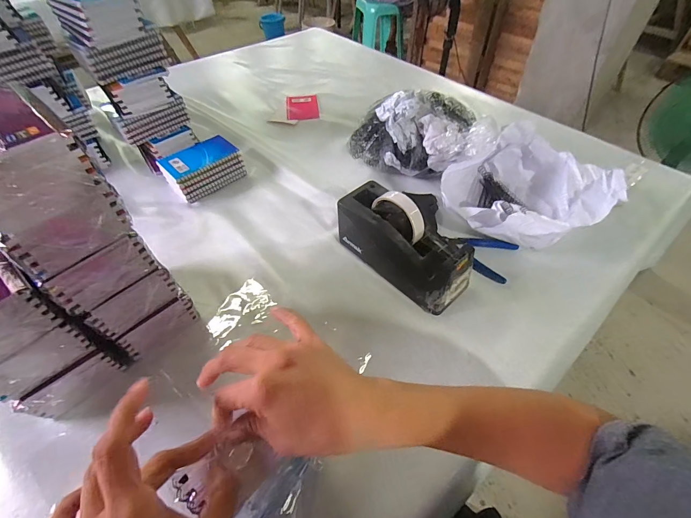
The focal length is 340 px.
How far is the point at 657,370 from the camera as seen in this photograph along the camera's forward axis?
1183mm

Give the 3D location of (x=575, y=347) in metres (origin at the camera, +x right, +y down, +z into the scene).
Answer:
(0.310, 0.119, 0.453)

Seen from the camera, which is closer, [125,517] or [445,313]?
[125,517]

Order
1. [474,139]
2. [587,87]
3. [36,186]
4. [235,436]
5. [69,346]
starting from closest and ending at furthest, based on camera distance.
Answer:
[235,436], [36,186], [69,346], [474,139], [587,87]

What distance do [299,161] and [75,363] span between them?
0.49 m

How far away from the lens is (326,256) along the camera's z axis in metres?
0.54

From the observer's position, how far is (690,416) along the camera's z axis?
3.600ft

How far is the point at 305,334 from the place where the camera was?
0.887 feet

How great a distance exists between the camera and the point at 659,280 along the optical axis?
1.44m

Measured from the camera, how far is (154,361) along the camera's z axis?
44.3cm

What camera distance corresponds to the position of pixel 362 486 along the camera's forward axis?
0.35 m

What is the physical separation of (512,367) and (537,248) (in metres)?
0.21

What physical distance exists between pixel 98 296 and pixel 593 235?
68.5 cm

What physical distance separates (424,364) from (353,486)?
6.02 inches

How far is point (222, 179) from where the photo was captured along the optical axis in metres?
0.64

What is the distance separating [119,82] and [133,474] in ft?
2.09

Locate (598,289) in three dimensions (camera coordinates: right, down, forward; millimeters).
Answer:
(376, 46, 498)

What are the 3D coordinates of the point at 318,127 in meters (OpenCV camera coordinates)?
(-0.062, -0.301, 0.770)

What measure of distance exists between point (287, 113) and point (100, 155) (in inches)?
16.20

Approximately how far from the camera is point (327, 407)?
0.688 feet

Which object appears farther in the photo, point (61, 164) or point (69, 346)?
point (69, 346)

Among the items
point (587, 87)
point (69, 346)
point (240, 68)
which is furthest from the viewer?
point (587, 87)

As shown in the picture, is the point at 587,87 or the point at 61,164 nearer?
the point at 61,164
